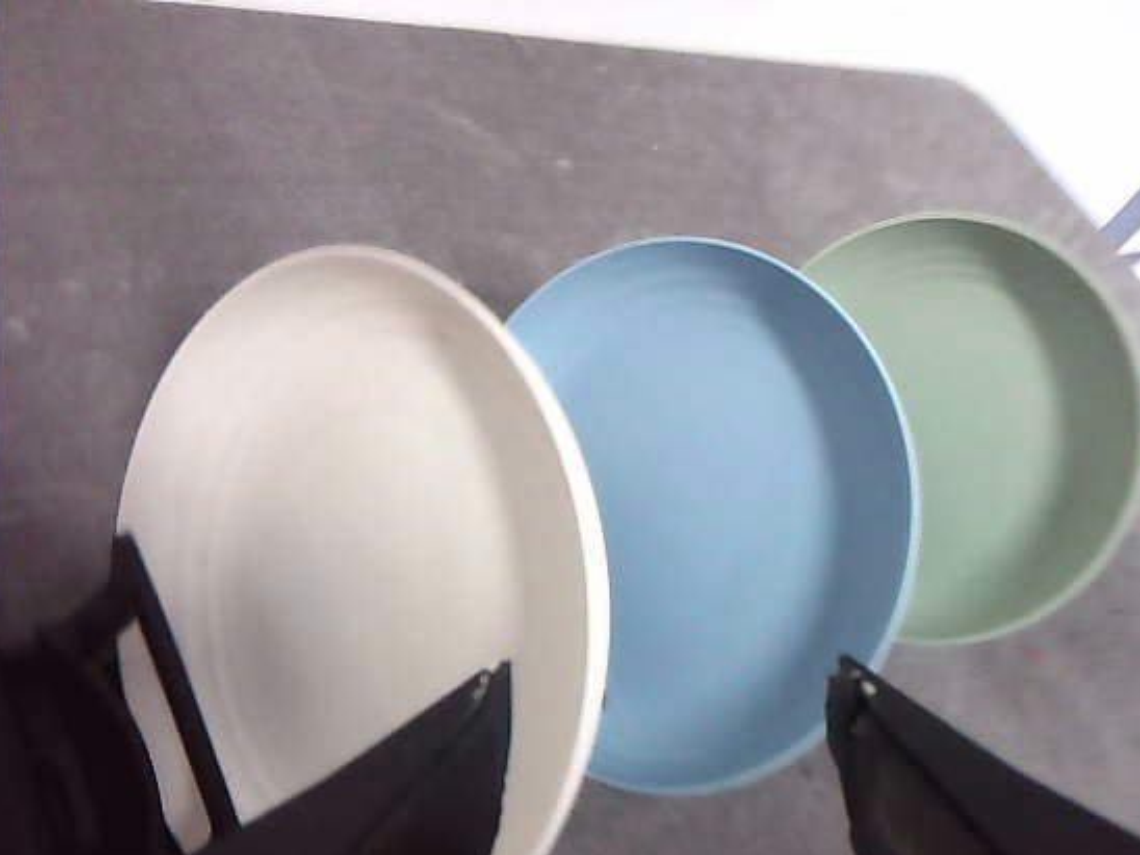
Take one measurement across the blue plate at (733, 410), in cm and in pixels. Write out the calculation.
True span ≈ 18.8 cm
Opposite edges: (684, 240), (778, 767)
Span in pixels = √((778 − 684)² + (767 − 240)²) = 535 px
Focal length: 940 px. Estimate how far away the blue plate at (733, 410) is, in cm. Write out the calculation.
Depth = focal length × true span ÷ span in pixels = 940 × 18.8 ÷ 535 = 33.0 cm
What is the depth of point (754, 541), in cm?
34.7
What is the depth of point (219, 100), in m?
0.512
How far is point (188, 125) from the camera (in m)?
0.493
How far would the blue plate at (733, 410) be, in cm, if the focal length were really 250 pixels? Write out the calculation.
Depth = focal length × true span ÷ span in pixels = 250 × 18.8 ÷ 535 = 8.8 cm
